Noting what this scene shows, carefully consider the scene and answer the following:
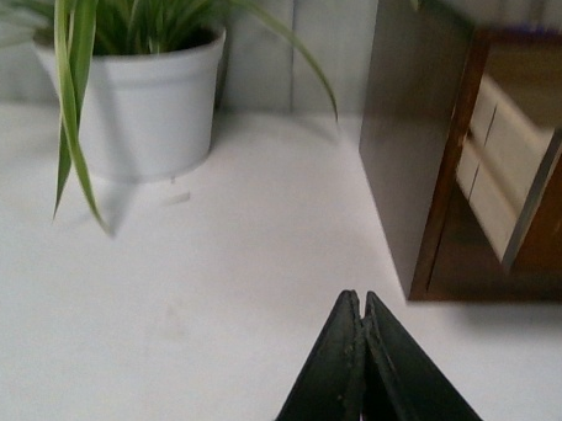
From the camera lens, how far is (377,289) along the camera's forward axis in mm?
389

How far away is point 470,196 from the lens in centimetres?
28.6

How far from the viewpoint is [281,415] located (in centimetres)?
6.6

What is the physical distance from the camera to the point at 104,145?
1.612ft

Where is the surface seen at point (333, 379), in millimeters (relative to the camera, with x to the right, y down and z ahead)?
(8, 25, 72)

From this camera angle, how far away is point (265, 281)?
15.57 inches

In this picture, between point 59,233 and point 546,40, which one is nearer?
point 546,40

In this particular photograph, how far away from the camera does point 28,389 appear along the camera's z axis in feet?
1.012

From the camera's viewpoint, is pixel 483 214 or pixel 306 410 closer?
pixel 306 410

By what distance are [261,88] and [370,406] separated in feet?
1.934

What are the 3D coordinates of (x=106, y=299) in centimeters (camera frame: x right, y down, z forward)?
(-13.0, 6.7, 37.5)

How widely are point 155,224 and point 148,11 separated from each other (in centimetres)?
19.1

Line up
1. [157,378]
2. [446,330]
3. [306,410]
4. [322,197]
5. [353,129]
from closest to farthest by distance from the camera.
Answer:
[306,410] → [157,378] → [446,330] → [322,197] → [353,129]

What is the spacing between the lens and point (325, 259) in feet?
1.382

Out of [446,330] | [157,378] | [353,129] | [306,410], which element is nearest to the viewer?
[306,410]

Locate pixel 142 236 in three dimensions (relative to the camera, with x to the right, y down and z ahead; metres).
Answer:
(-0.122, 0.023, 0.440)

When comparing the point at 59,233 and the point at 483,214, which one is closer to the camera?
the point at 483,214

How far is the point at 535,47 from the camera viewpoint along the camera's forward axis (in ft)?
0.855

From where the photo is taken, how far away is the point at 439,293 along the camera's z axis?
363 mm

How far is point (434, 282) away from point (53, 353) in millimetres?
268

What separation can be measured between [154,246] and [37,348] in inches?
4.91

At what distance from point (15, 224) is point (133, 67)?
0.177m

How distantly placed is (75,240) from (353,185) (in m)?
0.276
